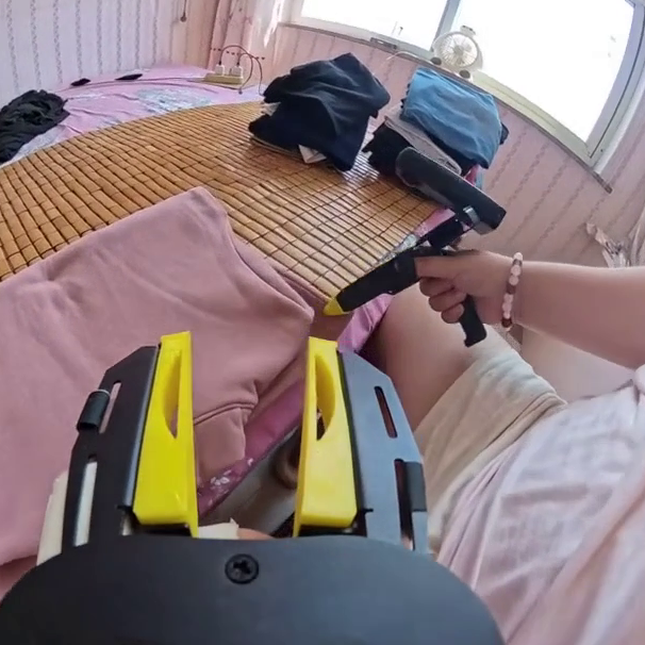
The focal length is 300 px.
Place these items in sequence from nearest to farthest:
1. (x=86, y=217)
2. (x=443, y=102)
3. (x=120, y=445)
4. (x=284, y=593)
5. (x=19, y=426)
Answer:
(x=284, y=593)
(x=120, y=445)
(x=19, y=426)
(x=86, y=217)
(x=443, y=102)

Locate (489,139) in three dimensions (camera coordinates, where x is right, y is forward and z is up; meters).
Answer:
(0.461, 0.661, 0.469)

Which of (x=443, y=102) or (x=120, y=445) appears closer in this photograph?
(x=120, y=445)

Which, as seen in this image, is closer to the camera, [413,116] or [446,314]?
[446,314]

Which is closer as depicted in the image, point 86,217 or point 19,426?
point 19,426

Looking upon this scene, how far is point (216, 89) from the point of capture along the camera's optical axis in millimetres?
1036

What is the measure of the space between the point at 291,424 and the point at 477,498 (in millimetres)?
195

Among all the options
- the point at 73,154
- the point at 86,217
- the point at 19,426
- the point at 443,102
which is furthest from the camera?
the point at 443,102

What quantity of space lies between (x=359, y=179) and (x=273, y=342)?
1.847 feet

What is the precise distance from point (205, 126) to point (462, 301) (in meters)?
0.812

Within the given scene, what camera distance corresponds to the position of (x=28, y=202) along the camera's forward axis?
350 millimetres

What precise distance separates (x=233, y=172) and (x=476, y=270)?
501 mm

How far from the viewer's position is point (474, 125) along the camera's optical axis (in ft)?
2.122

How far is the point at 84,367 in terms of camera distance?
0.213 m

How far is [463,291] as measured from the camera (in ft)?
0.960

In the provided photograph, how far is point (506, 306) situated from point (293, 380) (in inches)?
9.19

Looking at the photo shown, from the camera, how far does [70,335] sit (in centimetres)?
22.0

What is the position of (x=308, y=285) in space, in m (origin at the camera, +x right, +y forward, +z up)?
(-0.019, 0.414, 0.050)

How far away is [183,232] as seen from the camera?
333 millimetres

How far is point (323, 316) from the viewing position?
37.8 cm

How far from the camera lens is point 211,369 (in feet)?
0.865

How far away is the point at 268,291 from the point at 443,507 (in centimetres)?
27.6

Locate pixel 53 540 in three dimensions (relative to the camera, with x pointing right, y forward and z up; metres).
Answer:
(-0.058, 0.038, -0.051)
